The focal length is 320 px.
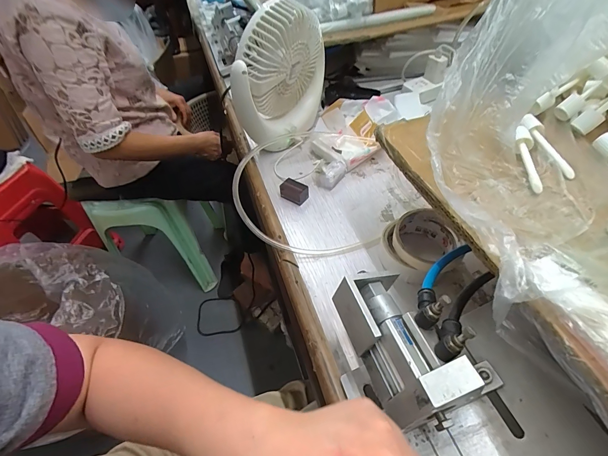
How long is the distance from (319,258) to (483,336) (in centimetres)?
20.1

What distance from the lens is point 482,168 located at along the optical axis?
0.28m

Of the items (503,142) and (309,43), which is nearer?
(503,142)

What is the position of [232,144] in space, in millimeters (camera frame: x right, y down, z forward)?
(-192, -224, 863)

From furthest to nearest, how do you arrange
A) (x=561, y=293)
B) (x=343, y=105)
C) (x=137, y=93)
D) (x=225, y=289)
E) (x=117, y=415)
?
(x=225, y=289), (x=137, y=93), (x=343, y=105), (x=117, y=415), (x=561, y=293)

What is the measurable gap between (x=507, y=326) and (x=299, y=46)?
0.45 m

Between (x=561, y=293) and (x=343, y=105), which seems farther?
(x=343, y=105)

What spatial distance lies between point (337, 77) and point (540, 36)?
21.93 inches

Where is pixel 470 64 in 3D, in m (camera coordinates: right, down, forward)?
(0.130, -0.128, 0.250)

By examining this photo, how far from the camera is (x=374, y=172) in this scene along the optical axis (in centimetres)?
52.6

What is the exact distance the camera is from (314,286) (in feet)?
1.28

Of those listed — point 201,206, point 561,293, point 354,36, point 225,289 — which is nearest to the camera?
point 561,293

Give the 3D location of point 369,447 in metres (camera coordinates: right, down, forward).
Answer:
(0.035, 0.117, 0.171)

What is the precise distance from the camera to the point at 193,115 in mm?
1047

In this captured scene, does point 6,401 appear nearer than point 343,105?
Yes

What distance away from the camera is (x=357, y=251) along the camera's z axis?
1.372 ft

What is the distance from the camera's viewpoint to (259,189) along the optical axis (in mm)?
499

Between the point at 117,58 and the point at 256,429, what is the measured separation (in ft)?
2.54

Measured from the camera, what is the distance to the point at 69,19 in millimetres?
584

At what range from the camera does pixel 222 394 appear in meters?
0.23

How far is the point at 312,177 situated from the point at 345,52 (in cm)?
40.4

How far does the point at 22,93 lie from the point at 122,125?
0.739 ft

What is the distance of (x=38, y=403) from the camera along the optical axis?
209mm
